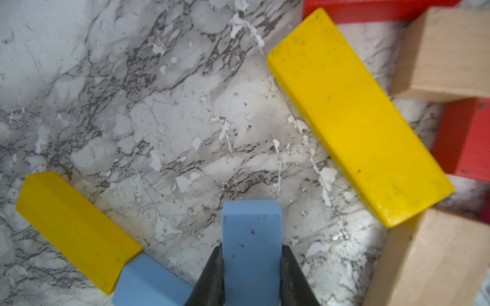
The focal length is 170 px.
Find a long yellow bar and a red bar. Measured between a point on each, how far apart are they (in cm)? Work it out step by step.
Long yellow bar: at (395, 175), depth ≈ 7.6 cm
Red bar: at (344, 11), depth ≈ 7.7 cm
Gap across the image ≈ 7.2 cm
Depth gap = 7.7 - 7.6 = 0.1 cm
Total distance = √(gap across the image² + depth gap²) = √(7.2² + 0.1²) = 7.2 cm
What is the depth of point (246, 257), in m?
0.08
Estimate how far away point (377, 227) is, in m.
0.09
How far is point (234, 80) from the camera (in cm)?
9.9
